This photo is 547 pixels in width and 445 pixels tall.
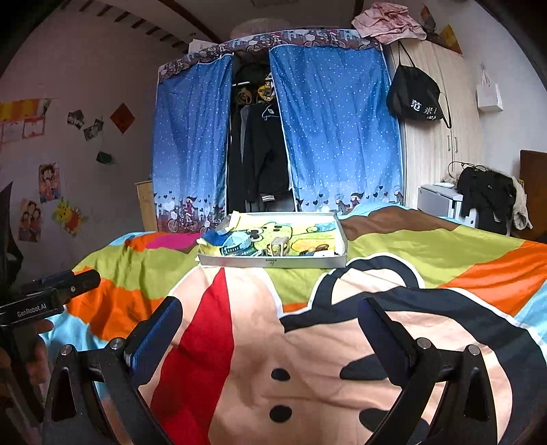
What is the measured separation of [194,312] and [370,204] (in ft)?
2.296

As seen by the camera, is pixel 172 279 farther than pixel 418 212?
No

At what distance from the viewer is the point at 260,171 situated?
1.212m

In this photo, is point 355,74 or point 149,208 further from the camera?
point 149,208

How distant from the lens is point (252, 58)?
981 millimetres

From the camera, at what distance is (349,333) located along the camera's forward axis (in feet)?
1.042

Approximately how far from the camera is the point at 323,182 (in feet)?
3.721

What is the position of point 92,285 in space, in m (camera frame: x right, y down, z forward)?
(-0.174, 0.047, 0.147)

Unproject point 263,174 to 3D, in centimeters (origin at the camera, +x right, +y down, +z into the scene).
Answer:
(-4.3, -38.8, 122.9)

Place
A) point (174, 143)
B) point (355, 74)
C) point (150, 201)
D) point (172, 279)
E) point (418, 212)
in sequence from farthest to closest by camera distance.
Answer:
point (150, 201) > point (174, 143) > point (355, 74) > point (418, 212) > point (172, 279)

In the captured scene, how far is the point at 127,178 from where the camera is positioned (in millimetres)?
2107

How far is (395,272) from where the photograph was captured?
40.9 centimetres

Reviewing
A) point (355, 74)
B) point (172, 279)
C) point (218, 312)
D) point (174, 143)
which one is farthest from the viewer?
point (174, 143)

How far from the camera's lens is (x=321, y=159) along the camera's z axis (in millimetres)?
1098

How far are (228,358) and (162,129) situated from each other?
1519 mm

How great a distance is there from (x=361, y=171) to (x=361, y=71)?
0.620 m

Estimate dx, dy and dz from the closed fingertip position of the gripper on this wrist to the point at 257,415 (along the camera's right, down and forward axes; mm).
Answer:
(-17, 183, 62)

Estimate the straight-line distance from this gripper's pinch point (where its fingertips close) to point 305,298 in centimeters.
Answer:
28.9

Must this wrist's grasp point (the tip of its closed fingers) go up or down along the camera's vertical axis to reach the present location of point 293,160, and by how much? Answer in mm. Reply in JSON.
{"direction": "up", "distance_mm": 467}

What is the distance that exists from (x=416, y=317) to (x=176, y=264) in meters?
0.585

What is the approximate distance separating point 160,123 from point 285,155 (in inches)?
37.34

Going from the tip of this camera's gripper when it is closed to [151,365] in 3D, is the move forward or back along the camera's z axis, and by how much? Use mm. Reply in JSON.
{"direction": "back", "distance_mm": 63}

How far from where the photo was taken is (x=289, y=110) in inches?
39.86

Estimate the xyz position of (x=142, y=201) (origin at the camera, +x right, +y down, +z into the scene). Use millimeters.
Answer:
(-1171, -337, 1646)

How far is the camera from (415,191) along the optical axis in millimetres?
1028

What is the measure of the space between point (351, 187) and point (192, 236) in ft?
2.812
